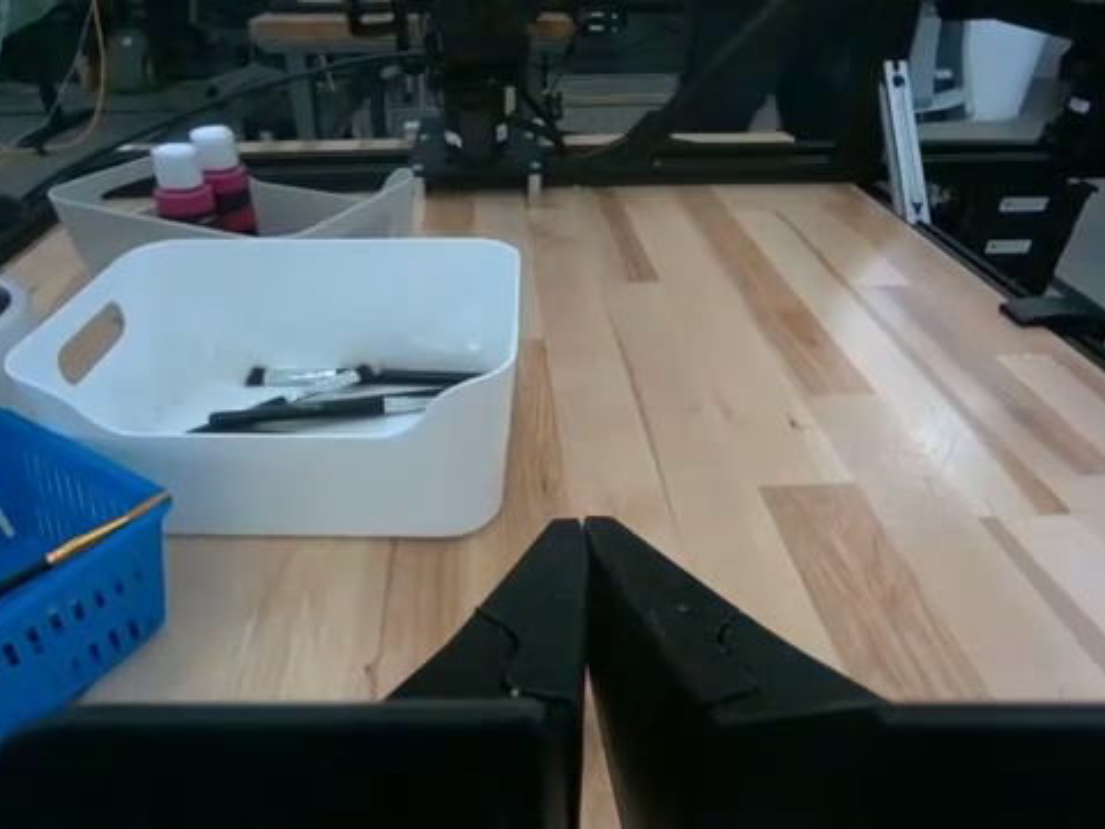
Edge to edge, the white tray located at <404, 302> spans 17.8 cm.
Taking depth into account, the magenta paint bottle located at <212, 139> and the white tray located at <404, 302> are 19.7 cm apart.
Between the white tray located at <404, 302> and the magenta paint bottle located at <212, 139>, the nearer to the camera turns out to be the white tray.
